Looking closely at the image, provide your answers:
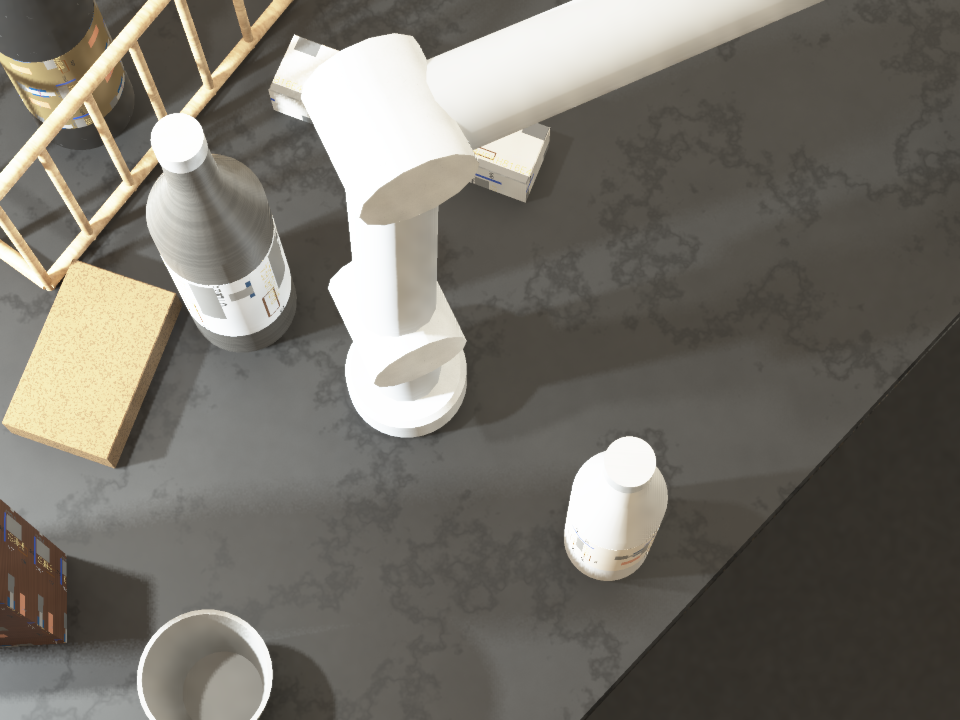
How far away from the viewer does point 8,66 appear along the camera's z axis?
4.192ft

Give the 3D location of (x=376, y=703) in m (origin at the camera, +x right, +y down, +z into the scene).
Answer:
(-0.070, 0.232, 1.285)

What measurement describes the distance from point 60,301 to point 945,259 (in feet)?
2.077

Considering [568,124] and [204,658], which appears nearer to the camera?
[204,658]

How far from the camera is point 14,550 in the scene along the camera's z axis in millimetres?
1164

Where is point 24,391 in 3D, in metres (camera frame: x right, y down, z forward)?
(-0.316, 0.022, 1.317)

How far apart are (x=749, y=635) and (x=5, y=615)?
1.027 meters

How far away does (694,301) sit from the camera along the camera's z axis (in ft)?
4.472

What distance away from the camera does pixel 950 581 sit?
2.025 meters

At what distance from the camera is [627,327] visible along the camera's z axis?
1.358 metres

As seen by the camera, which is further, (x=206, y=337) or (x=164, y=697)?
(x=206, y=337)

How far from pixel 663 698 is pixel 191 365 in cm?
83.2

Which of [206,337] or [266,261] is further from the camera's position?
[206,337]

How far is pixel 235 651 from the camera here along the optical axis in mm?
1287

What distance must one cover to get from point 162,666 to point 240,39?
1.569 feet

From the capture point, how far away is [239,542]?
1.316 metres

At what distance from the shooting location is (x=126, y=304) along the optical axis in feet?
4.378
